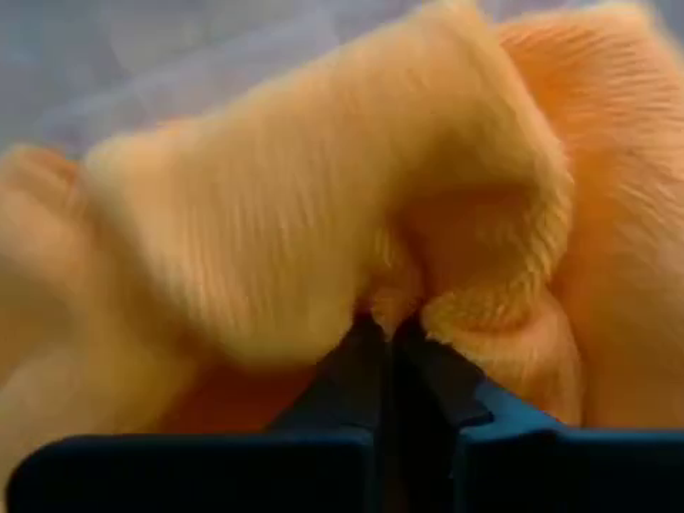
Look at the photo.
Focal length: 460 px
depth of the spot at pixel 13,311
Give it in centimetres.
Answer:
About 9.9 cm.
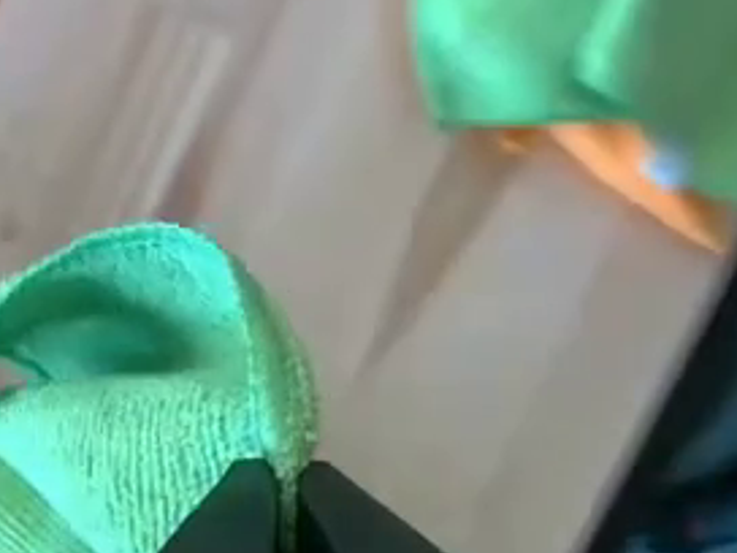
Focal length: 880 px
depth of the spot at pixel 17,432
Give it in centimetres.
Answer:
About 12.5 cm.
